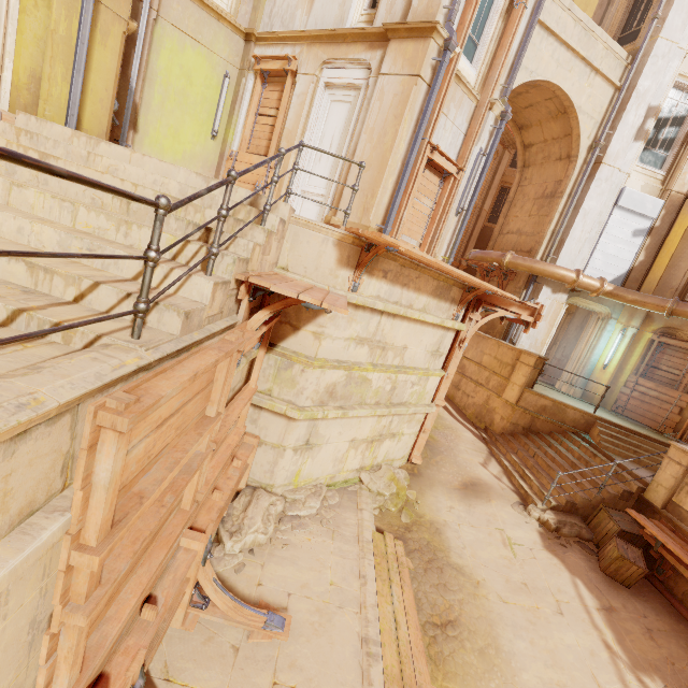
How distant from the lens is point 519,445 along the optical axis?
36.9 ft

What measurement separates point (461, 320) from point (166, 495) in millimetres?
7638

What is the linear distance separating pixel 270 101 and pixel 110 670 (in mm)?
11712

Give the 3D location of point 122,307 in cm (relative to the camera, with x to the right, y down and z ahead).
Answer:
(-178, -29, 276)

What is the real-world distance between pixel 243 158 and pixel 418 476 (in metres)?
10.1

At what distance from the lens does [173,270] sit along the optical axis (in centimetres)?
315

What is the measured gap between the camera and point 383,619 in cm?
493

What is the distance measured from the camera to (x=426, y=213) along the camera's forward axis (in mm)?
9312

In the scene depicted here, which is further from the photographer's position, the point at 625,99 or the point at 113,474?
the point at 625,99

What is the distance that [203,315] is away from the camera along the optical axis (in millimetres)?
3193

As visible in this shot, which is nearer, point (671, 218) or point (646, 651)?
point (646, 651)

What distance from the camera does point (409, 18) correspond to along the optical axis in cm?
755

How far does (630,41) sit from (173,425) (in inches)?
746

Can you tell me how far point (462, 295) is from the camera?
795cm

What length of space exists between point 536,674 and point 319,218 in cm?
987

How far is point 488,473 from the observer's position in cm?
982

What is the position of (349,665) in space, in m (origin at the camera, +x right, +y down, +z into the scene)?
(0.07, 3.97, 4.25)

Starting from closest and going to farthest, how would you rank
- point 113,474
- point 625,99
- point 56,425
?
point 56,425
point 113,474
point 625,99

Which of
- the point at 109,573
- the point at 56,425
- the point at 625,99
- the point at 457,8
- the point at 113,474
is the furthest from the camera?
the point at 625,99

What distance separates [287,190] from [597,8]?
666 inches

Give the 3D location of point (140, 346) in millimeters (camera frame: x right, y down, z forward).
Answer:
(-1389, 18, 2346)

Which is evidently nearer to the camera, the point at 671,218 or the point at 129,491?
the point at 129,491

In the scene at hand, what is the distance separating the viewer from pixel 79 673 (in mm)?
2277
